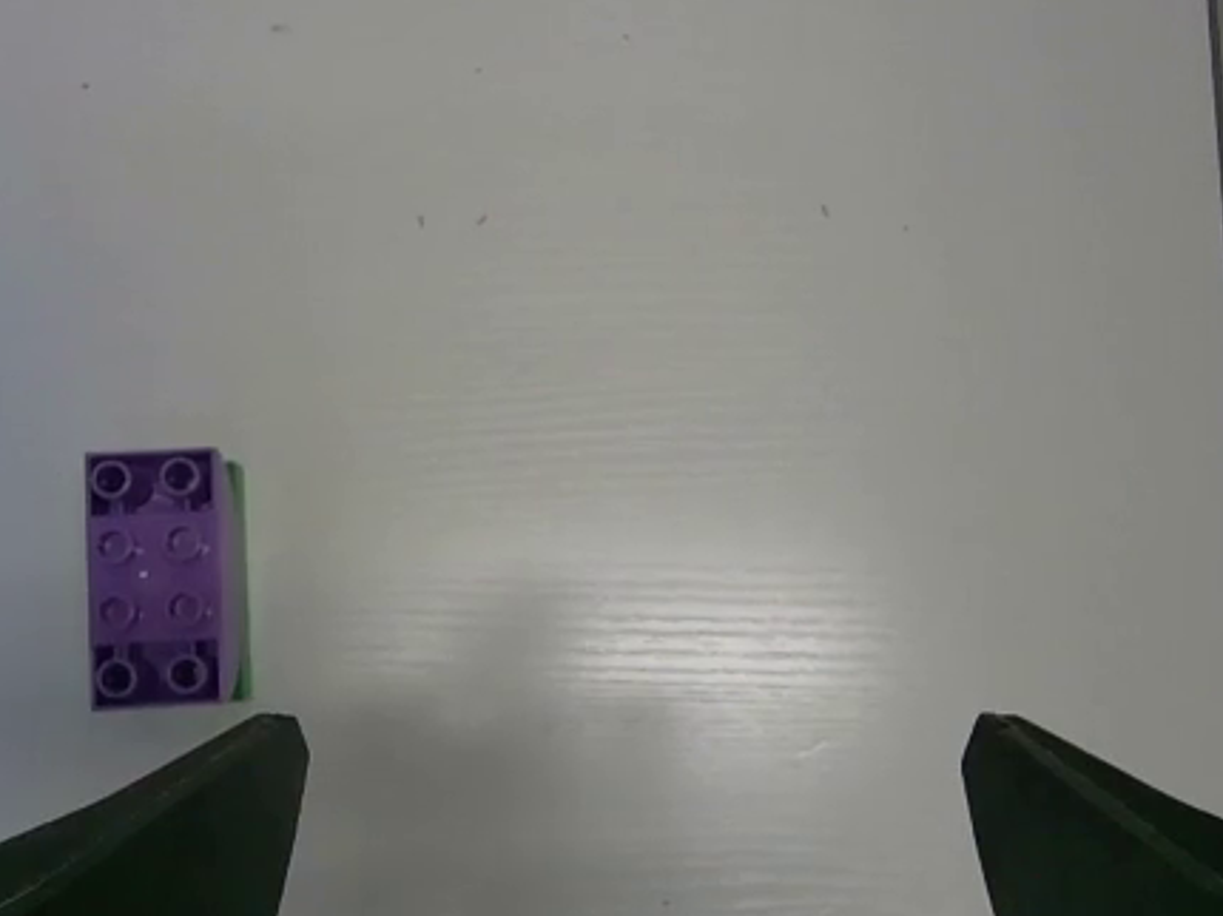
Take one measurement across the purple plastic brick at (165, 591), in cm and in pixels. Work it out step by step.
Actual size ≈ 6.1 cm
Edges: (161, 454), (169, 704)
Size in pixels = √((169 - 161)² + (704 - 454)²) = 250 px
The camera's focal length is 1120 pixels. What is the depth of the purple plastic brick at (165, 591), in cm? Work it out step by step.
Depth = focal length · actual size / size in pixels = 1120 · 6.1 / 250 = 27.3 cm
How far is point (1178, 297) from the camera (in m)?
0.337
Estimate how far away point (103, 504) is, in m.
0.268
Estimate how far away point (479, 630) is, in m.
0.304
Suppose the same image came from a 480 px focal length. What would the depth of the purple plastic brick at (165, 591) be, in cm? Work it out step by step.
Depth = focal length · actual size / size in pixels = 480 · 6.1 / 250 = 11.7 cm
